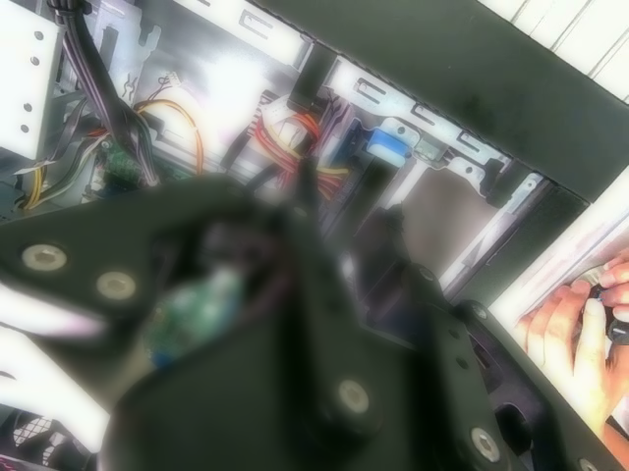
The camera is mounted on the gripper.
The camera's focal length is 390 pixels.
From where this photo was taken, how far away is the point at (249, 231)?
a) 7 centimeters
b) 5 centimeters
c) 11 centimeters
c
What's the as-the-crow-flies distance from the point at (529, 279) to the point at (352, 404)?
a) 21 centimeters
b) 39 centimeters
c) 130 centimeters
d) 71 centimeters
b
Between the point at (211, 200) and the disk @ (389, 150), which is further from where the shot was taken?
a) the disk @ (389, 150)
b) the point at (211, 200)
a
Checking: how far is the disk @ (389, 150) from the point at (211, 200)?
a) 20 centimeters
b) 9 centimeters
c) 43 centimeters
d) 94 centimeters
b
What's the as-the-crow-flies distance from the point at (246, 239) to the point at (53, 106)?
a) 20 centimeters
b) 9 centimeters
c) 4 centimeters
a
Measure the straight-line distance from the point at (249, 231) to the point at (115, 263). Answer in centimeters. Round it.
4 centimeters
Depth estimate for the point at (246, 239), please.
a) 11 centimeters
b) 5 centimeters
a
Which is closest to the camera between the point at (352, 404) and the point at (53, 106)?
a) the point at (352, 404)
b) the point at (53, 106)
a
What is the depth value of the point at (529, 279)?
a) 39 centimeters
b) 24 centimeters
a
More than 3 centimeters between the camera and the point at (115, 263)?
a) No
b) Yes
b
